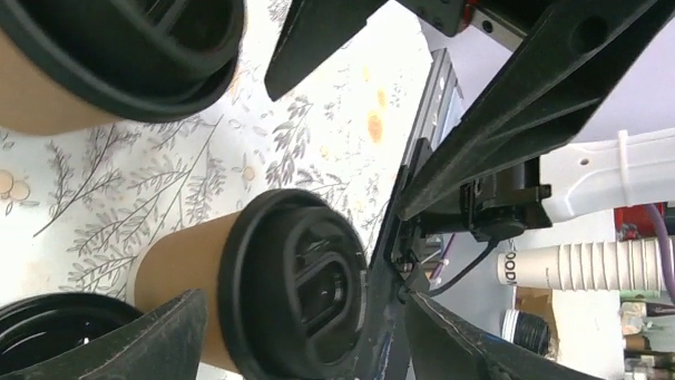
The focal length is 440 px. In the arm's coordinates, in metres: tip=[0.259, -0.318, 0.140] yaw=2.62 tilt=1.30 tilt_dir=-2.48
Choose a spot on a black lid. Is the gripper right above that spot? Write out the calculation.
Black lid: at (292, 269)
Spot straight below the gripper: (283, 302)
Offset right in the image ≈ 0.003 m
Offset up in the image ≈ 0.012 m
Image right, in the arm's axes = (cos(yaw), sin(yaw)) = (cos(2.62), sin(2.62)) = (-0.867, 0.498)
Image up, in the arm's axes = (-sin(yaw), cos(yaw)) = (-0.498, -0.867)
Move = offset right * image right + offset up * image up = 0.003 * (-0.867, 0.498) + 0.012 * (-0.498, -0.867) = (-0.009, -0.009) m
Goal = tip + move = (0.259, -0.318) + (-0.009, -0.009) = (0.250, -0.327) m
Distance to move = sqrt((-0.009)^2 + (-0.009)^2) = 0.013 m
Lined up (within 0.02 m)? 0.013 < 0.02, so yes
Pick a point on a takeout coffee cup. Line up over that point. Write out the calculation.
Takeout coffee cup: at (77, 54)
Spot straight below the gripper: (283, 302)
Offset right in the image ≈ -0.076 m
Offset up in the image ≈ 0.059 m
Image right, in the arm's axes = (cos(yaw), sin(yaw)) = (cos(2.62), sin(2.62)) = (-0.867, 0.498)
Image up, in the arm's axes = (-sin(yaw), cos(yaw)) = (-0.498, -0.867)
Move = offset right * image right + offset up * image up = -0.076 * (-0.867, 0.498) + 0.059 * (-0.498, -0.867) = (0.037, -0.089) m
Goal = tip + move = (0.259, -0.318) + (0.037, -0.089) = (0.296, -0.407) m
Distance to move = sqrt(0.037^2 + (-0.089)^2) = 0.096 m
Lined up to begin with (within 0.02 m)? 0.096 >= 0.02, so no
